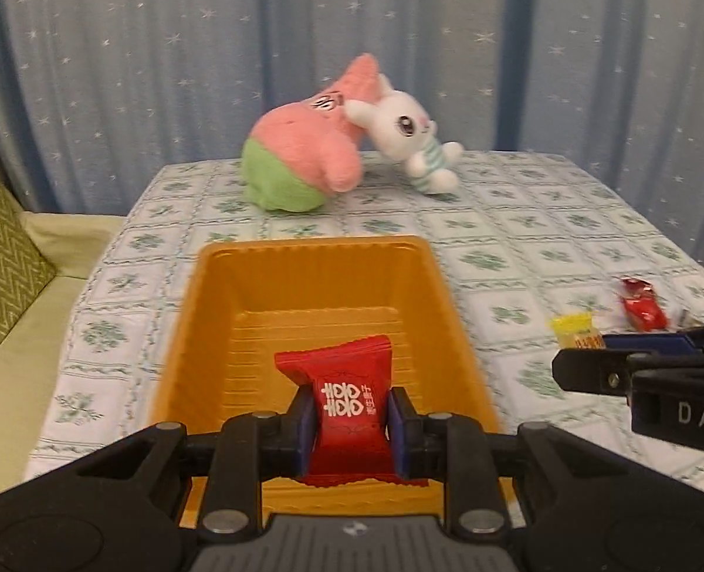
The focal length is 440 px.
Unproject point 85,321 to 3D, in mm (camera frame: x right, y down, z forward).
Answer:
(-273, 36, 390)

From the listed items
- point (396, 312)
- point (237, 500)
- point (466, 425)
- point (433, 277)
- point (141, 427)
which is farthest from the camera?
point (396, 312)

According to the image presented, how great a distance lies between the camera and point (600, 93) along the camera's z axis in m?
0.76

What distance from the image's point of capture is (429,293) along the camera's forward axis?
35.7 cm

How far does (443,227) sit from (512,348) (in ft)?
0.70

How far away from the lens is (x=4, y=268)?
2.776ft

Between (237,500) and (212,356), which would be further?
(212,356)

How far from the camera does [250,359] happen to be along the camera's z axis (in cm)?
36.8

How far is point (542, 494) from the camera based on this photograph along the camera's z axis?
0.07 meters

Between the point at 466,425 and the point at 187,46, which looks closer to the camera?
the point at 466,425

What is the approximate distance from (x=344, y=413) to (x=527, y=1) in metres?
0.88

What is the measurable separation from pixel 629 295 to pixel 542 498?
466mm

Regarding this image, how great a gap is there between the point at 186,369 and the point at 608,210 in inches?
24.83

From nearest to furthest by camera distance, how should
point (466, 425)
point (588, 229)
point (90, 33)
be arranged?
point (466, 425), point (588, 229), point (90, 33)

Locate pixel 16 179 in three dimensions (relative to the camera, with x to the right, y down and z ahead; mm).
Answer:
(-989, -317, 984)

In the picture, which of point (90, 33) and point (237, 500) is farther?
point (90, 33)

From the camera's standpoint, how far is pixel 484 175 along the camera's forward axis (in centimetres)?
68.9

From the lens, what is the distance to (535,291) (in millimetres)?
443

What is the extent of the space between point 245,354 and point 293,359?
0.756 feet

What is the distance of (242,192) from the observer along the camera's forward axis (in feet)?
2.06

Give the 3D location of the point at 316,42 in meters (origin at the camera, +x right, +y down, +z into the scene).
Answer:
(-0.069, -0.473, 0.756)

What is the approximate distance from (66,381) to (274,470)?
1.104ft

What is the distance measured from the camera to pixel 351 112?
1.753 feet
